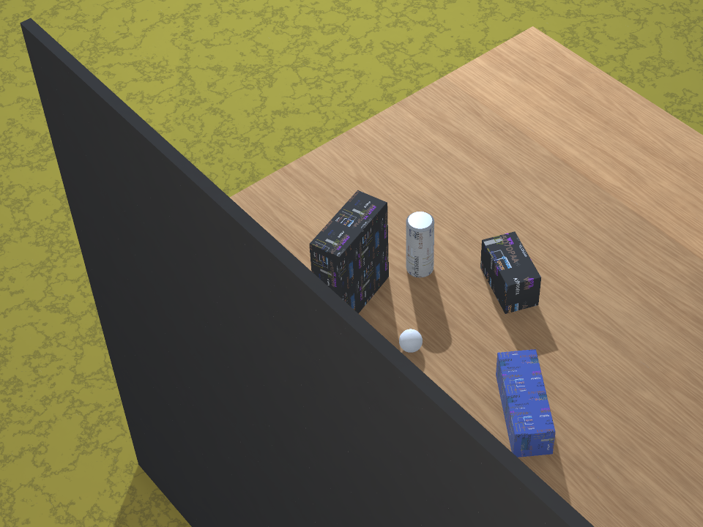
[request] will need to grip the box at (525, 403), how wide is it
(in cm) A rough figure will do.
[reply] ~8 cm
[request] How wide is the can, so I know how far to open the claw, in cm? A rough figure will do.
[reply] ~5 cm
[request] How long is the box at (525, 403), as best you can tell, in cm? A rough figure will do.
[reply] ~19 cm
